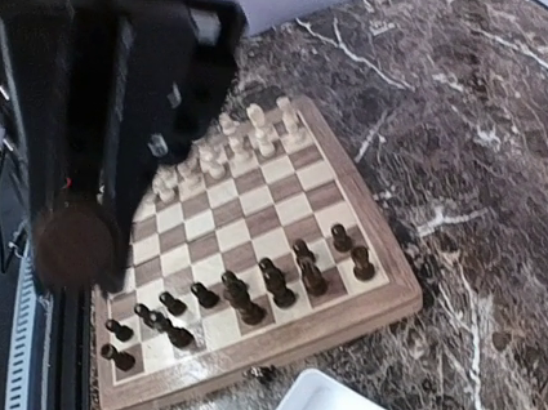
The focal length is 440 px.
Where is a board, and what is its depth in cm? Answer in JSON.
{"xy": [243, 218], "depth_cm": 41.7}
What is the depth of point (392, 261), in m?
0.337
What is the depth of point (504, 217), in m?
0.344
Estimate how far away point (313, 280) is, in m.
0.335
